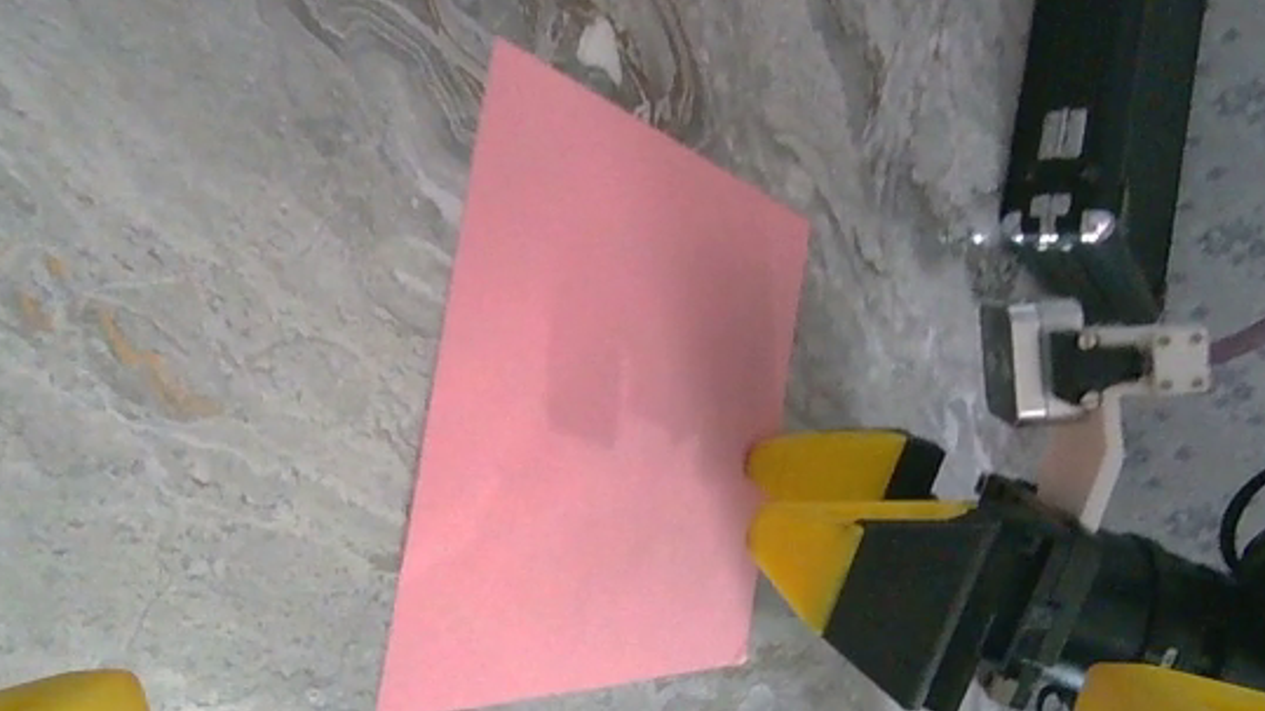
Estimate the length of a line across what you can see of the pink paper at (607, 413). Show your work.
Physical span ≈ 18.8 cm
Edge pixels: (559, 690), (656, 133)
Span in pixels = √((656 − 559)² + (690 − 133)²) = 565 px
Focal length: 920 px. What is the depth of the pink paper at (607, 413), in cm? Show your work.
Distance from the camera = focal length × physical span ÷ span in pixels = 920 × 18.8 ÷ 565 = 30.6 cm
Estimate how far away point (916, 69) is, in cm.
46.9
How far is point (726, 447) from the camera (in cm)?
36.4
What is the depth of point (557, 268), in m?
0.282
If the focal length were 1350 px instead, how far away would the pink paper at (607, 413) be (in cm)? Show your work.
Distance from the camera = focal length × physical span ÷ span in pixels = 1350 × 18.8 ÷ 565 = 44.9 cm
